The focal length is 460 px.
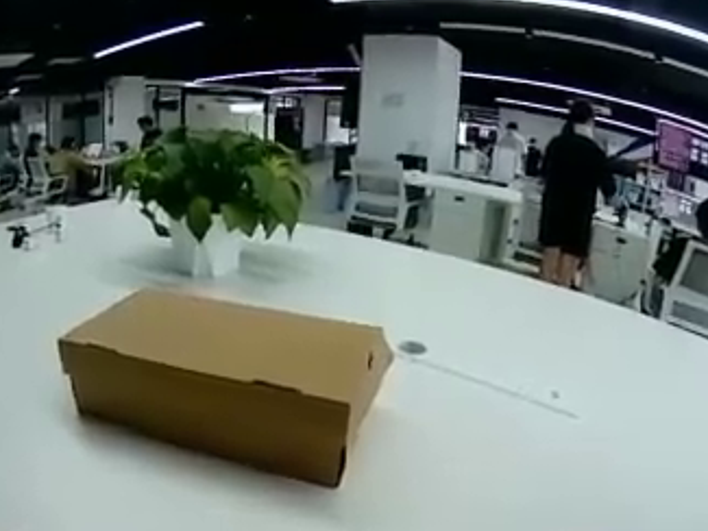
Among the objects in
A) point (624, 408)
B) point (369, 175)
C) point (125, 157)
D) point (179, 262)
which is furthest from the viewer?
point (369, 175)

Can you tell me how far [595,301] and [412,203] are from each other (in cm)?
265.3

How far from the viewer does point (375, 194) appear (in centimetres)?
361.6

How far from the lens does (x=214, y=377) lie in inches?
13.95

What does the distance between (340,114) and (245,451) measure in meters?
5.959

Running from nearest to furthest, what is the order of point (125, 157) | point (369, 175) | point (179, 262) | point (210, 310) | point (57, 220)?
1. point (210, 310)
2. point (125, 157)
3. point (179, 262)
4. point (57, 220)
5. point (369, 175)

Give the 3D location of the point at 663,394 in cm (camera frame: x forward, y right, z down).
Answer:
(58.6, 49.8, 17.1)

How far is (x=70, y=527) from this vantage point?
10.35 inches

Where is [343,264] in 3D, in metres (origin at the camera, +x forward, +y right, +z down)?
(1.031, -0.024, -0.003)

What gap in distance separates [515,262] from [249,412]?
3.079m

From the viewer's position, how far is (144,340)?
0.398 meters

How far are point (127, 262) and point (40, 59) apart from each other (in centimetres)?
644.5

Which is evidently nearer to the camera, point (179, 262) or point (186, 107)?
point (179, 262)

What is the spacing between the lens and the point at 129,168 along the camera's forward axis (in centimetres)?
77.9

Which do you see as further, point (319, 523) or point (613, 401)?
point (613, 401)

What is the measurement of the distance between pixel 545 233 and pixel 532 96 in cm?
417.2

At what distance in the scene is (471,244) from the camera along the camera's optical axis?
3256mm

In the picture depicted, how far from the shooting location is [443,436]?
1.472 ft

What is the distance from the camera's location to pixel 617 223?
281.9 centimetres

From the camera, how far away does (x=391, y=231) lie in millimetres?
3637

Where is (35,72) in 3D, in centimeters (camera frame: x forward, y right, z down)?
(512.3, -437.9, -310.7)

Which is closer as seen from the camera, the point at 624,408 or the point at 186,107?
the point at 624,408

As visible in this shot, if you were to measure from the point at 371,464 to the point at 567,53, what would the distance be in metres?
6.360
